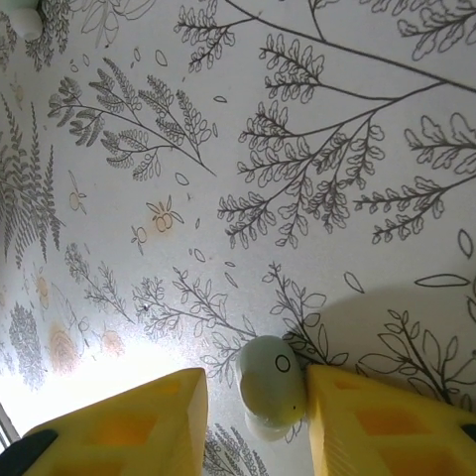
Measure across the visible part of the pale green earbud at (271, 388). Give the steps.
Physical size ~ 2.6 cm
Endpoints: (260, 336), (283, 438)
Apparent size = sqrt((283 - 260)**2 + (438 - 336)**2) = 105 px
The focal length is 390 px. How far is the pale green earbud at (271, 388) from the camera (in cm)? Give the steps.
Distance from the camera = focal length * physical size / apparent size = 390 * 2.6 / 105 = 9.7 cm
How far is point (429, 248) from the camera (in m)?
0.072
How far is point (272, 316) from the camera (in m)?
0.101
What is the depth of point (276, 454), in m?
0.106
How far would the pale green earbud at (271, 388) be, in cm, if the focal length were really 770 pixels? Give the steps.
Distance from the camera = focal length * physical size / apparent size = 770 * 2.6 / 105 = 19.1 cm
